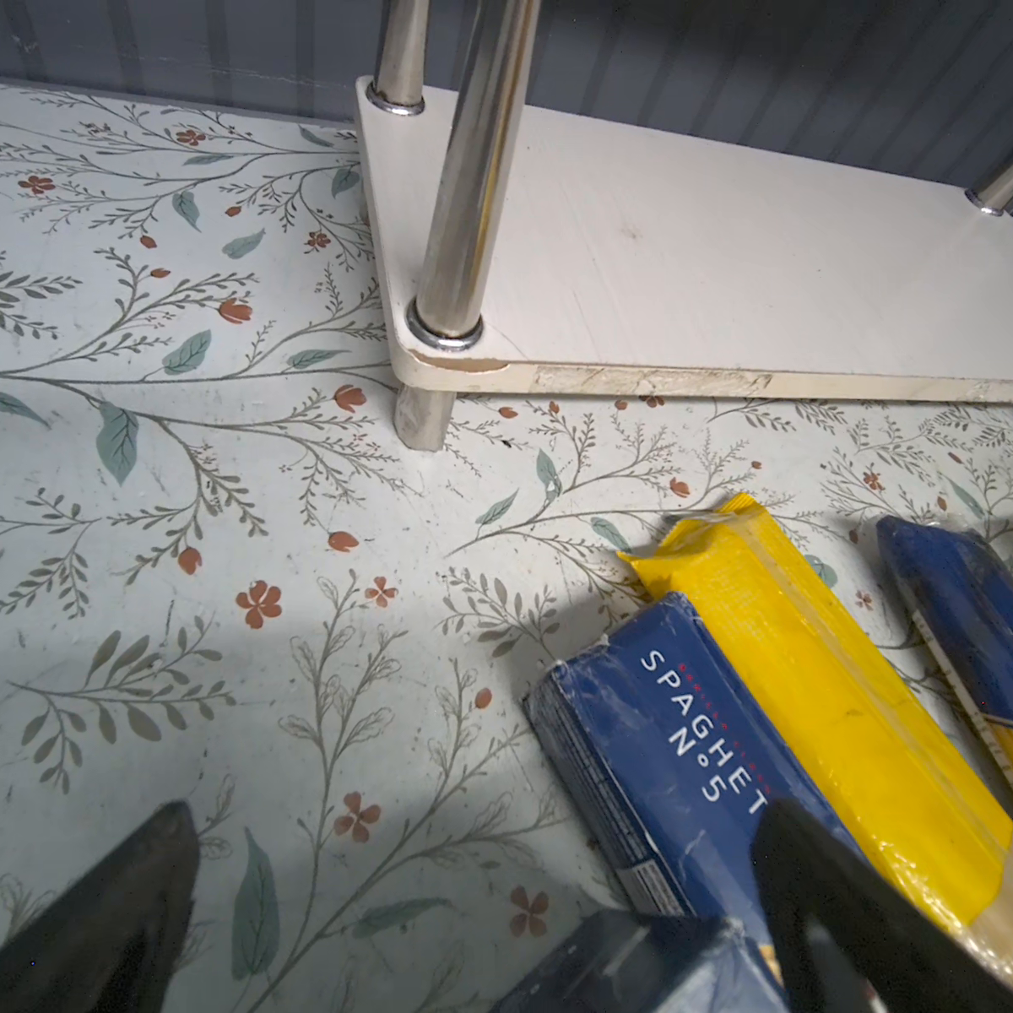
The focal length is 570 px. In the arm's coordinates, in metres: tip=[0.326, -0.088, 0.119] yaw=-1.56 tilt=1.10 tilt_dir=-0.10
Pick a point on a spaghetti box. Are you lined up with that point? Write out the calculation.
Spaghetti box: pixel (669, 754)
Going straight down, the gripper lands at: (400, 887)
Gap right in the picture ≈ 0.078 m
Gap up in the picture ≈ 0.031 m
Picture right, in the arm's axes = (cos(yaw), sin(yaw)) = (cos(-1.56), sin(-1.56)) = (0.011, -1.000)
Picture up, in the arm's axes = (-sin(yaw), cos(yaw)) = (1.000, 0.011)
Move = gap right · picture right + gap up · picture up = 0.078 · (0.011, -1.000) + 0.031 · (1.000, 0.011) = (0.032, -0.078) m
Target = tip + move = (0.326, -0.088) + (0.032, -0.078) = (0.358, -0.166) m
Distance to move = √(0.032² + (-0.078)²) = 0.084 m
Lined up (within 0.02 m)? 0.084 ≥ 0.02, so no
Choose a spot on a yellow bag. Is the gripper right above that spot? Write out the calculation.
Yellow bag: pixel (934, 831)
Going straight down, the gripper lands at: (400, 887)
Gap right in the picture ≈ 0.187 m
Gap up in the picture ≈ 0.015 m
Picture right, in the arm's axes = (cos(yaw), sin(yaw)) = (cos(-1.56), sin(-1.56)) = (0.011, -1.000)
Picture up, in the arm's axes = (-sin(yaw), cos(yaw)) = (1.000, 0.011)
Move = gap right · picture right + gap up · picture up = 0.187 · (0.011, -1.000) + 0.015 · (1.000, 0.011) = (0.017, -0.187) m
Target = tip + move = (0.326, -0.088) + (0.017, -0.187) = (0.343, -0.275) m
Distance to move = √(0.017² + (-0.187)²) = 0.188 m
Lined up (within 0.02 m)? 0.188 ≥ 0.02, so no
